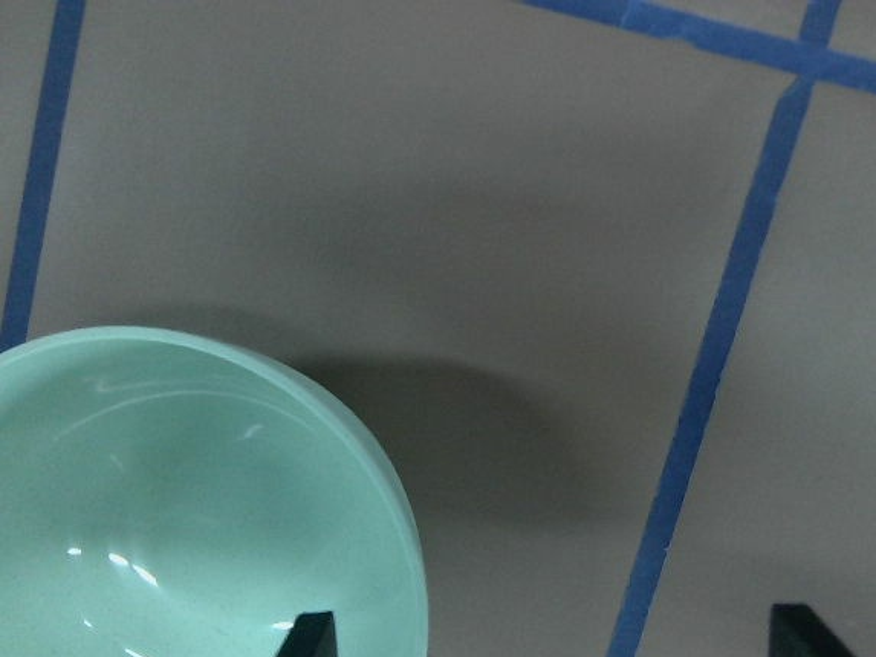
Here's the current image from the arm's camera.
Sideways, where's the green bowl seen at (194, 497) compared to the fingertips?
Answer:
left: 0.116m
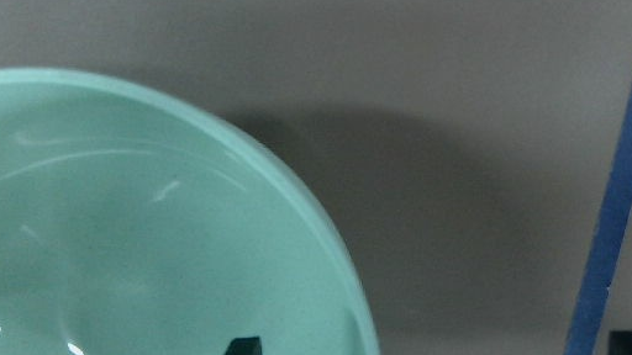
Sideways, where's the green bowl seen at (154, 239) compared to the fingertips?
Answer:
left: 0.089m
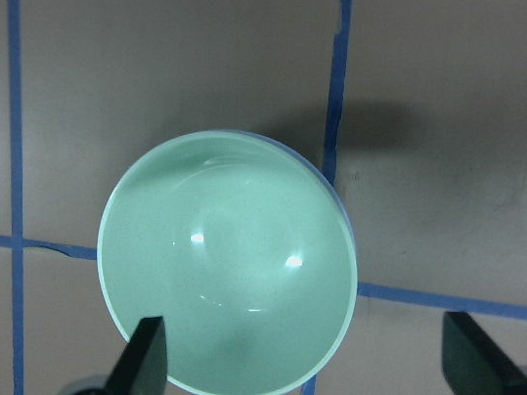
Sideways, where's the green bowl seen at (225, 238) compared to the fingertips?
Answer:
left: 0.043m
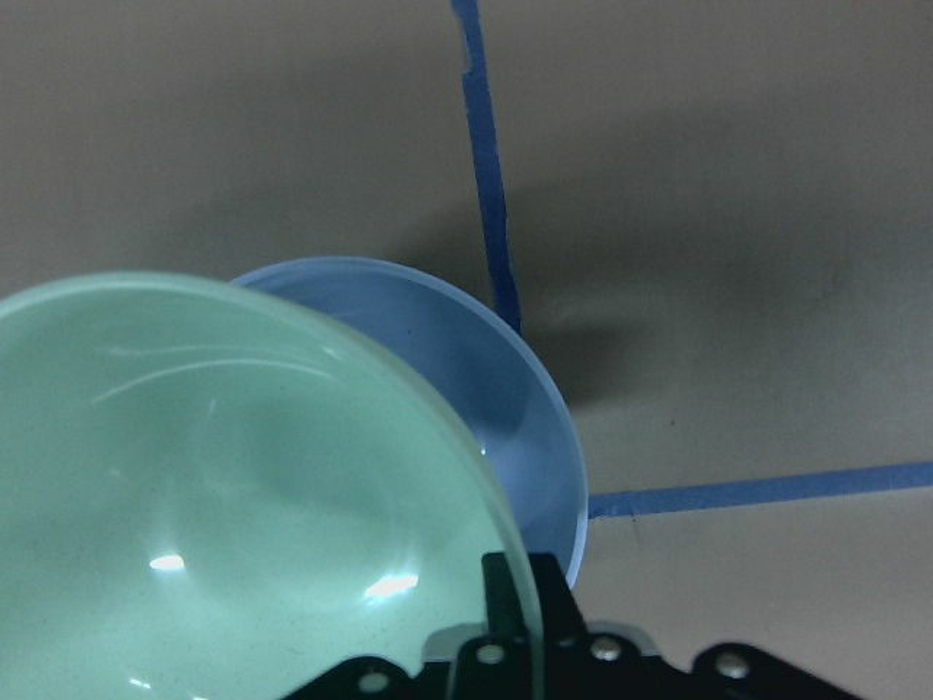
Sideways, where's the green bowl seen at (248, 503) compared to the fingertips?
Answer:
left: 0.077m
